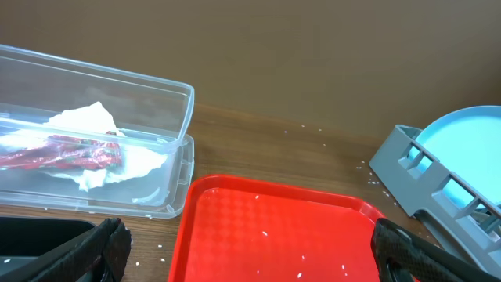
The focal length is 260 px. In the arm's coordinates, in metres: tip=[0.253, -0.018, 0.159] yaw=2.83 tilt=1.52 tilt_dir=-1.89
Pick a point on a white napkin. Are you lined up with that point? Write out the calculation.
White napkin: pixel (89, 118)
Spot straight below the gripper: below the picture
Offset right in the picture ≈ -0.204 m
Offset up in the picture ≈ 0.261 m
Picture right, in the arm's axes = (cos(yaw), sin(yaw)) = (cos(2.83), sin(2.83)) = (-0.952, 0.307)
Picture up, in the arm's axes = (-sin(yaw), cos(yaw)) = (-0.307, -0.952)
Move = offset right * picture right + offset up * picture up = -0.204 * (-0.952, 0.307) + 0.261 * (-0.307, -0.952) = (0.114, -0.311) m
Target = tip + move = (0.253, -0.018) + (0.114, -0.311) = (0.367, -0.329) m
Length of the move = sqrt(0.114^2 + (-0.311)^2) = 0.331 m
Lined up (within 0.02 m)? 0.331 >= 0.02, so no
